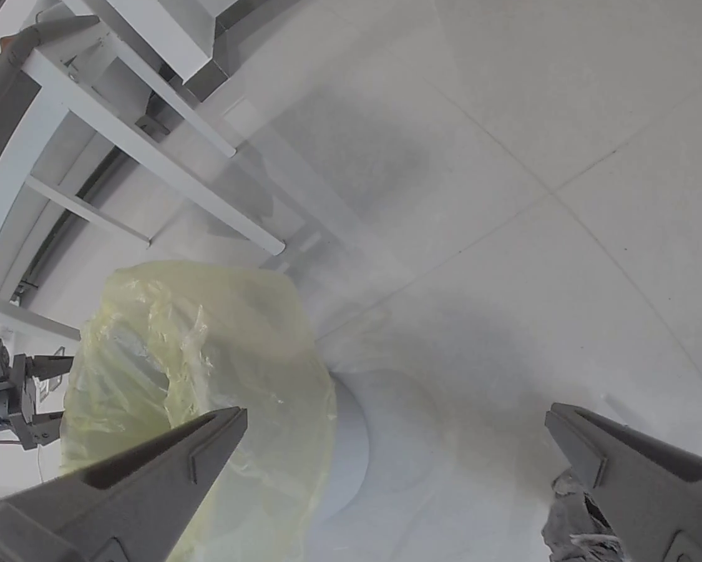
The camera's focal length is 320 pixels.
distant one of the point at (x=170, y=133), the point at (x=323, y=86): The point at (x=170, y=133)
d(the point at (x=170, y=133), the point at (x=364, y=11)): 81.8 cm
the point at (x=440, y=27) z-depth: 56.9 cm
the point at (x=364, y=11) distance to camera: 76.2 cm
camera range to the point at (x=398, y=40): 61.6 cm
less depth (the point at (x=531, y=444) vs the point at (x=430, y=202)): The point at (x=531, y=444)
